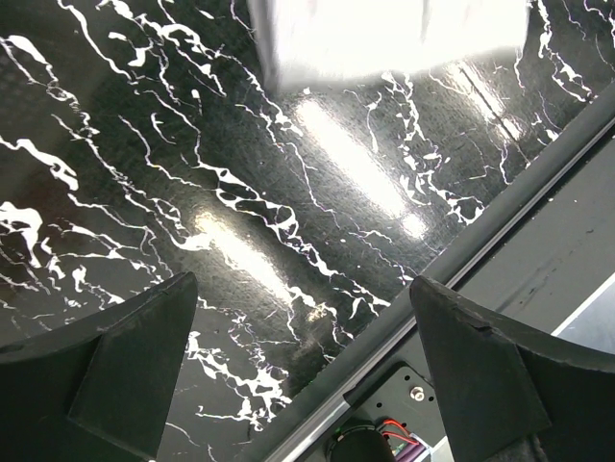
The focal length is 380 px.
viewer distance to pixel <180, 161>: 0.308 m.
depth at pixel <563, 133>: 0.355 m.
foreground pick, pixel <144, 443> vs pixel <29, 307>: Pixel <144, 443>.
